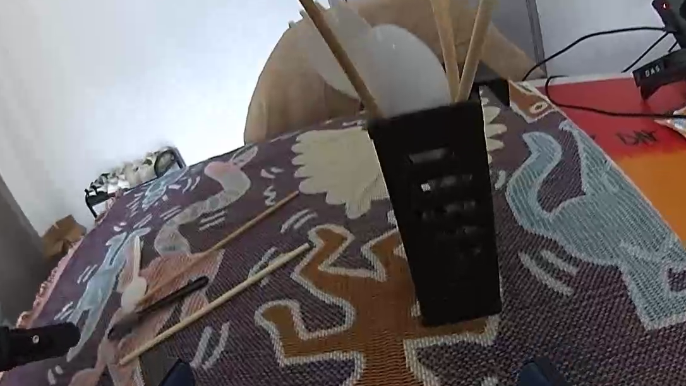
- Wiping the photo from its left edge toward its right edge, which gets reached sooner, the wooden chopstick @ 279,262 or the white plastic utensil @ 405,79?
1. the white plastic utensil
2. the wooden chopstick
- 2.
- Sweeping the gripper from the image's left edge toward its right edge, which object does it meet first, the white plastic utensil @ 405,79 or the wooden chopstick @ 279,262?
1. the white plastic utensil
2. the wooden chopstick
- 2.
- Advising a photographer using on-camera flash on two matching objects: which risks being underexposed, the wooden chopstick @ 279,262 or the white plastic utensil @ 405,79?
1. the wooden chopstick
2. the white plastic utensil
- 1.
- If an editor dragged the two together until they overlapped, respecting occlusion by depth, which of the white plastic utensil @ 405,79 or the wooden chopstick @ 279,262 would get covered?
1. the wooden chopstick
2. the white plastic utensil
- 1.
